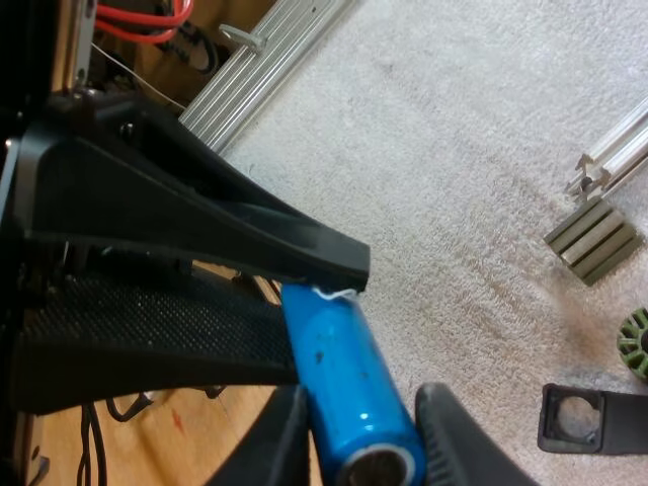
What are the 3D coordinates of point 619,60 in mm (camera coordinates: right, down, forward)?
(192, -129, 416)

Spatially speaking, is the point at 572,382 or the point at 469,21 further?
the point at 469,21

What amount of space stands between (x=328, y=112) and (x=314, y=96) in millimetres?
29

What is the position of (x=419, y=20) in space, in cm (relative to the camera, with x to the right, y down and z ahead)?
(7.5, -19.8, 53.0)

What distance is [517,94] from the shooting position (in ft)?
1.483

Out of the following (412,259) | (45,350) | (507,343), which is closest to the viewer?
(45,350)

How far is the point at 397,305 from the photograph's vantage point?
1.493 feet

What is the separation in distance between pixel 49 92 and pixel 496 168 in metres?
0.354

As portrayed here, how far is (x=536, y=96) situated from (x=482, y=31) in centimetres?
8.2

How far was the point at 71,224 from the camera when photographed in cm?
13.6

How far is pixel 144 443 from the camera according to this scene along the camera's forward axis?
1.840 feet

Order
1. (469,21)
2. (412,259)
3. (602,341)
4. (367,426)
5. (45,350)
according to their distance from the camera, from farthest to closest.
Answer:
(469,21), (412,259), (602,341), (45,350), (367,426)

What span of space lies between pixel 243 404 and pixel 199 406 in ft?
0.162

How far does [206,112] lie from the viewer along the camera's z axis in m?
0.643

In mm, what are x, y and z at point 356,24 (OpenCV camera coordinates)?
(23, -211, 574)

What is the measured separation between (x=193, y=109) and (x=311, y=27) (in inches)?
6.11

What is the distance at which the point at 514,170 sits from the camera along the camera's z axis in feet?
1.425

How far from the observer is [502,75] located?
46.5 centimetres

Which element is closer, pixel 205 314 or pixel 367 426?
pixel 367 426

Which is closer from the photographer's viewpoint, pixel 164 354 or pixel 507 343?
pixel 164 354

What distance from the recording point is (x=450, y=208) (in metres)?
0.456

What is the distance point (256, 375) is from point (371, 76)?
0.431 metres

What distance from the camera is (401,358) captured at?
0.440 m
